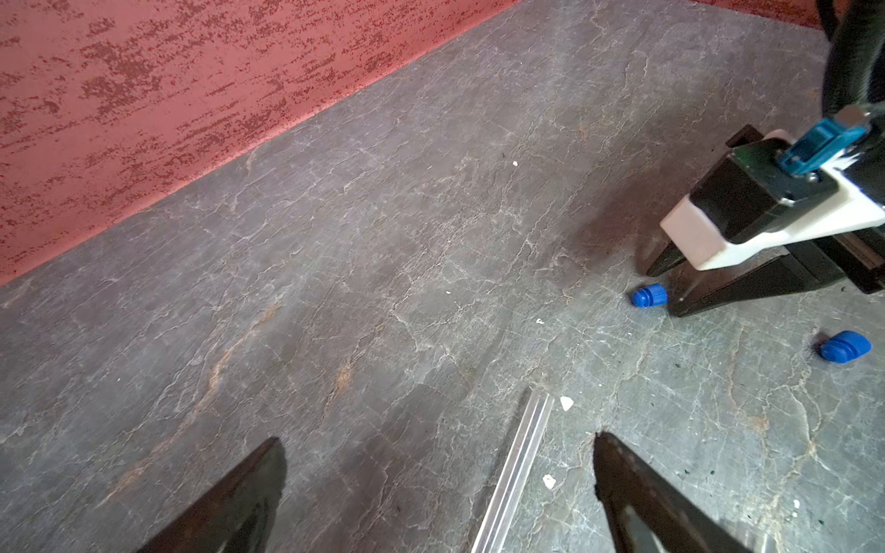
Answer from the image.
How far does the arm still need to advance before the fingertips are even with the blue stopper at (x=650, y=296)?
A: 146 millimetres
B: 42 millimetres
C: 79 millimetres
A: 146 millimetres
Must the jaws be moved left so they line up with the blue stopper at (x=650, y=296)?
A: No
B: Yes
A: No
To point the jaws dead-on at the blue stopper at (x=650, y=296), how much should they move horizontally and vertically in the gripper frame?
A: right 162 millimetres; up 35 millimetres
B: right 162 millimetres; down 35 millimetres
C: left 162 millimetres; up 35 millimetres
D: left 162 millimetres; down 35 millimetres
B: right 162 millimetres; down 35 millimetres
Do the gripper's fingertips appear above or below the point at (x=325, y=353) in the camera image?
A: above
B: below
B: below
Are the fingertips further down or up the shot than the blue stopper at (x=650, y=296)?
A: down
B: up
A: down
